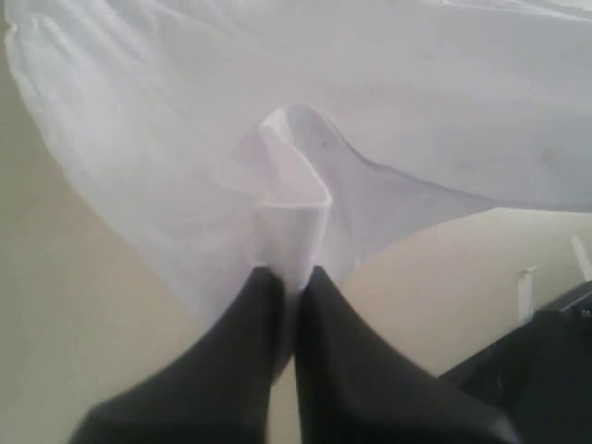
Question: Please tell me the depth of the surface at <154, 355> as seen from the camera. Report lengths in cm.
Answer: 27.7

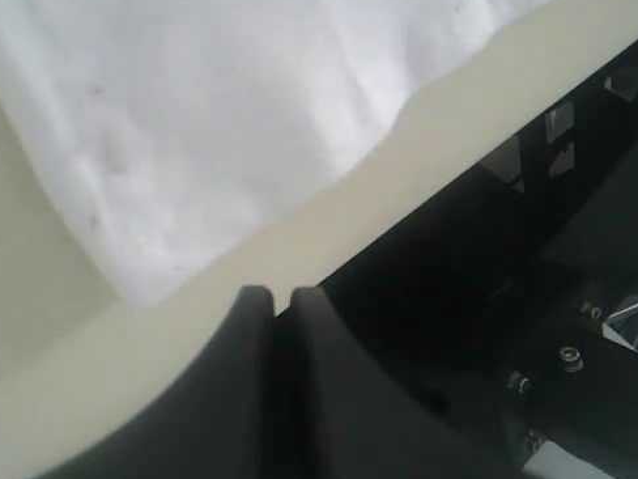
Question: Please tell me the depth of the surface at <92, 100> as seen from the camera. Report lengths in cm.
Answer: 17.2

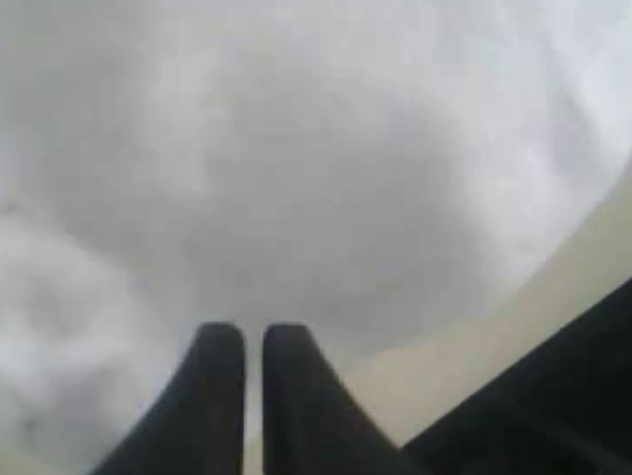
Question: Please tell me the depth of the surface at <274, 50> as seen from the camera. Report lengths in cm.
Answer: 12.5

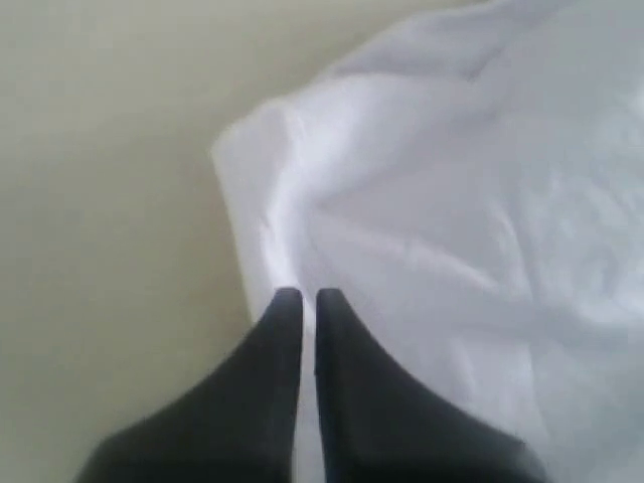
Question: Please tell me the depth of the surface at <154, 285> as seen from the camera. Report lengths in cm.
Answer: 19.4

